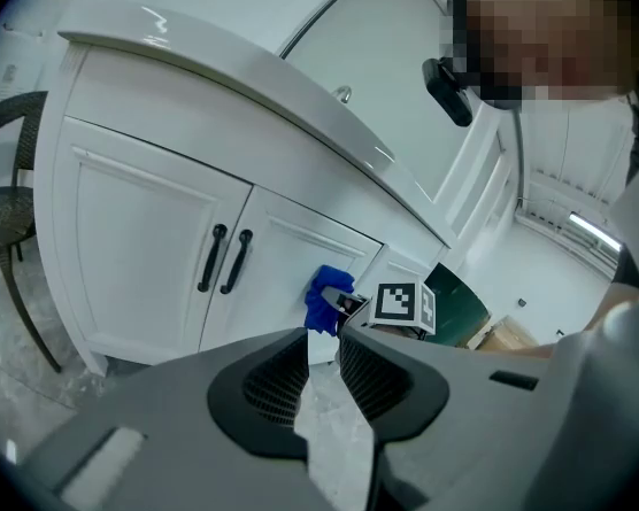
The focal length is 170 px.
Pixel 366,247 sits 366 mm from the camera.
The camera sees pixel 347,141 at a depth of 208 mm.
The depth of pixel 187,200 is 191 mm.
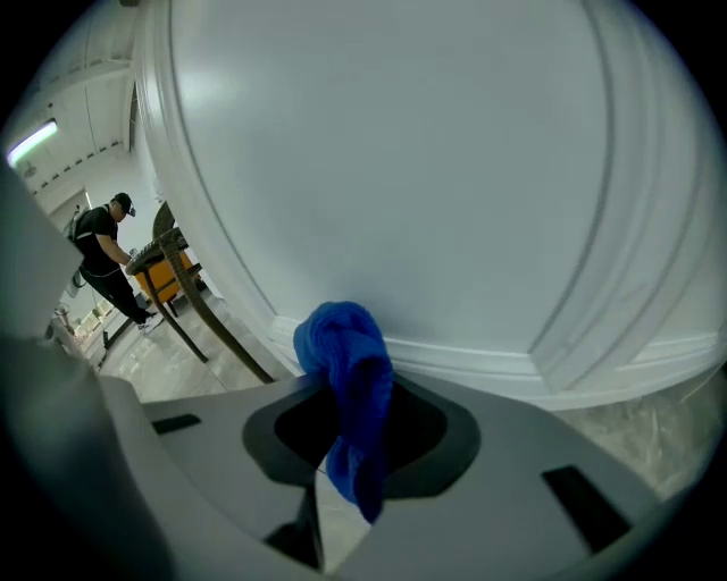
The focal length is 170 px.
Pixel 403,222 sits 62 mm from the camera.
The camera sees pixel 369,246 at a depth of 74 mm.
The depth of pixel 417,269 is 72 mm.
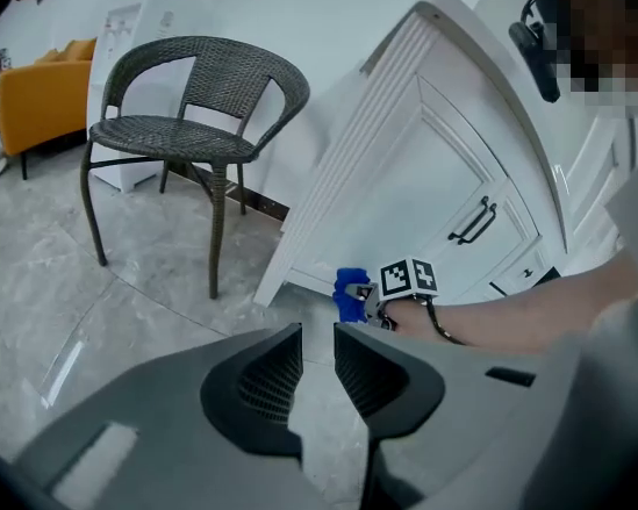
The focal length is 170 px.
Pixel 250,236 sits 749 mm from the camera.
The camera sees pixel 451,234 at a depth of 333 mm.
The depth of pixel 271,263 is 419 mm.
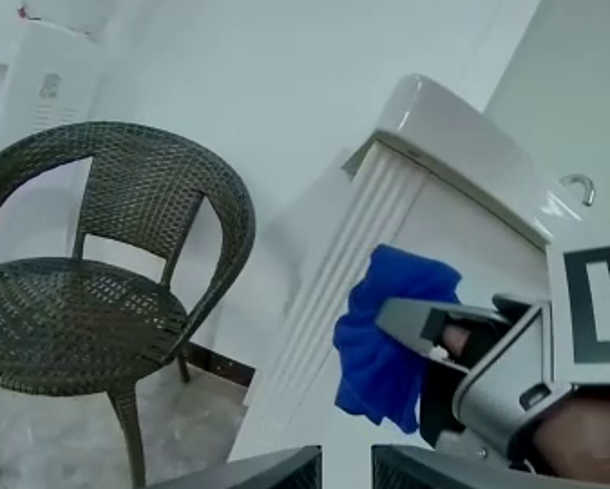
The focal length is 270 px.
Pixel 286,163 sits 730 mm from the camera.
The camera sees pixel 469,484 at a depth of 45 mm.
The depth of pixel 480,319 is 114 mm.
